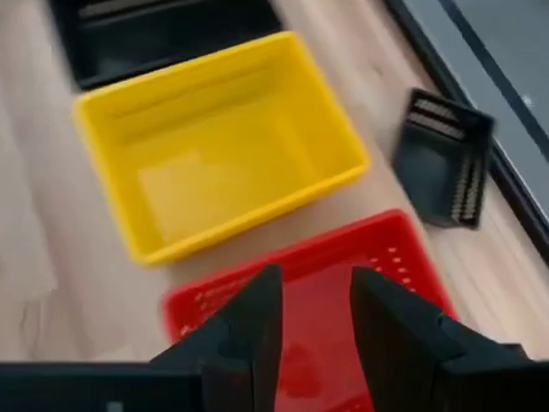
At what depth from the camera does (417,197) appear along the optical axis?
49.2 cm

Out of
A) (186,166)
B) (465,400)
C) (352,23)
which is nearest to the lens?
(465,400)

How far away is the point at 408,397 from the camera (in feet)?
0.229

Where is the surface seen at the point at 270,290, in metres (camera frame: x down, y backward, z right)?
(0.019, -0.087, -0.001)

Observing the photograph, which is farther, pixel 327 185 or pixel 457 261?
pixel 457 261

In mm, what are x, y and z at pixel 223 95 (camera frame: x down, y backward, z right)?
(-81, -296, -38)

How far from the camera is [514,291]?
46.4cm

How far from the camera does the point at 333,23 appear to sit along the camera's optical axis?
56.9cm

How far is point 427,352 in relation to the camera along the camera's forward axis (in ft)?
0.206

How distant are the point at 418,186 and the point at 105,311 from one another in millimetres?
389

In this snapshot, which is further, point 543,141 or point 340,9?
point 543,141

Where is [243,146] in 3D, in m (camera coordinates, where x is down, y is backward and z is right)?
(-0.046, -0.308, -0.023)

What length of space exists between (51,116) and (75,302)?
0.222 meters

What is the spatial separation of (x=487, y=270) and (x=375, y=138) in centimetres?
21.1

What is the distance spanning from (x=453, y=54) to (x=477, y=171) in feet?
4.672

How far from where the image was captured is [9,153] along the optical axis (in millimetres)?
454

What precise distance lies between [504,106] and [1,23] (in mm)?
1684

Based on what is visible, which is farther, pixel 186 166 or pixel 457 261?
pixel 457 261

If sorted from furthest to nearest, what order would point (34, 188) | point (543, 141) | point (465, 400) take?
point (543, 141) → point (34, 188) → point (465, 400)

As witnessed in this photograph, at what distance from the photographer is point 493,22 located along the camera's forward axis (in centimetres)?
175.3

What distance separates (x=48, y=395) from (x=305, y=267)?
0.766ft

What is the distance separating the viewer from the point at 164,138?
0.984 feet

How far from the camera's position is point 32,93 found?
0.481m
